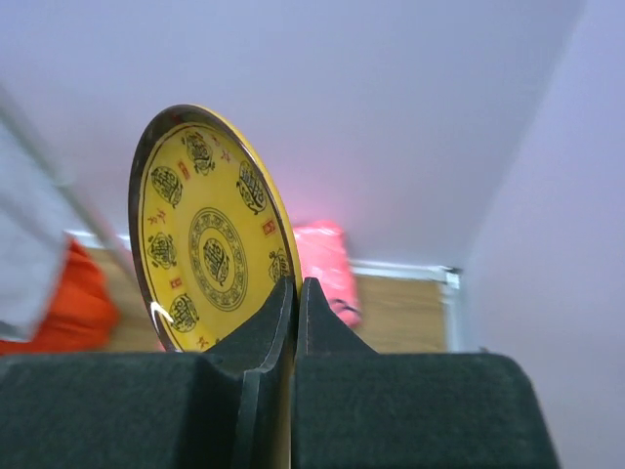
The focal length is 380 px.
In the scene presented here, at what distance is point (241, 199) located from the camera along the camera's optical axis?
17.3cm

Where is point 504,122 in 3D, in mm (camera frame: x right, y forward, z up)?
(250, 501, 150)

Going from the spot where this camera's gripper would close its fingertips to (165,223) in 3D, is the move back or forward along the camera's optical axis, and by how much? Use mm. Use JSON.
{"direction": "forward", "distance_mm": 75}

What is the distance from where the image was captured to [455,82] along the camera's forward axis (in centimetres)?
46.8

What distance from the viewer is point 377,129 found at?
53.6 cm

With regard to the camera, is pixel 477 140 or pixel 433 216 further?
pixel 433 216

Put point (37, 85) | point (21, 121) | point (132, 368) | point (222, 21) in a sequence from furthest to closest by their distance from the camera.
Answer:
1. point (37, 85)
2. point (222, 21)
3. point (21, 121)
4. point (132, 368)

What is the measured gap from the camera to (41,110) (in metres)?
0.585

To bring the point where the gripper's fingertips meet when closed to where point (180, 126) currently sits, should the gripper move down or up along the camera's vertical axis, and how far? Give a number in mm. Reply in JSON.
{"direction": "up", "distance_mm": 73}

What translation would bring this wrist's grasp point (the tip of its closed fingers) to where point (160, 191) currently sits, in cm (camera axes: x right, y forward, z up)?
(-8.2, 6.8, 4.5)

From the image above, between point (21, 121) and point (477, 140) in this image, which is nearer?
point (21, 121)

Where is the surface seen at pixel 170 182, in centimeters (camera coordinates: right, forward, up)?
(-8.0, 21.0, 3.0)

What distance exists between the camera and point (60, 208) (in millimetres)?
546

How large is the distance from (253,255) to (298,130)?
0.413m

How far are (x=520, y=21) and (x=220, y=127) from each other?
15.91 inches

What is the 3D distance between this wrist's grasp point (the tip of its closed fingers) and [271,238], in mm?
26

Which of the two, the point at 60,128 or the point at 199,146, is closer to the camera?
the point at 199,146

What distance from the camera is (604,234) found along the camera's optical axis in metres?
0.341

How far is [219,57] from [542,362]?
0.535 meters

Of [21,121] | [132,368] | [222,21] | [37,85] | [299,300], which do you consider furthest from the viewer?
[37,85]

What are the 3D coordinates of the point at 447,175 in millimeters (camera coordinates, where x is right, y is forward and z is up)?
(202, 583, 93)

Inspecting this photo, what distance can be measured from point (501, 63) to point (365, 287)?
432mm

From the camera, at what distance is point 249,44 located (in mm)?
467

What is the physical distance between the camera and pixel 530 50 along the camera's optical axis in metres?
0.428

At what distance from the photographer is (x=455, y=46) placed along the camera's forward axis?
1.429 feet

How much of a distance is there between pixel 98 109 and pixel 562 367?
0.692m

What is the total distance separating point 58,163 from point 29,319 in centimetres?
19.0
